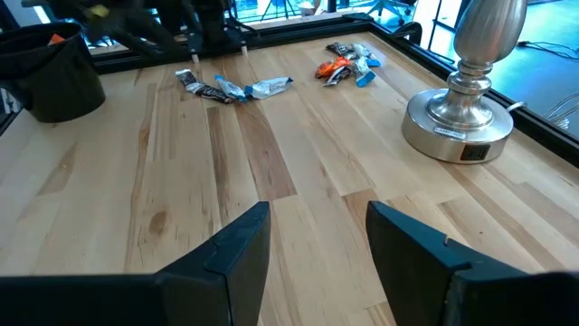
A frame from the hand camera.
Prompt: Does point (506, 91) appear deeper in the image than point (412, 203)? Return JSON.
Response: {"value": true}

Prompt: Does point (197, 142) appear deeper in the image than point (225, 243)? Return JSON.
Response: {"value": true}

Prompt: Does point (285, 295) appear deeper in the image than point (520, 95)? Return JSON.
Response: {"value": false}

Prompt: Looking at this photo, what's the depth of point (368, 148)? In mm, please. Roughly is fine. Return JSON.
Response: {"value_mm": 387}

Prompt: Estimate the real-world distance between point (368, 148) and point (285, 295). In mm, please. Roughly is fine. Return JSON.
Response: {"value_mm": 219}

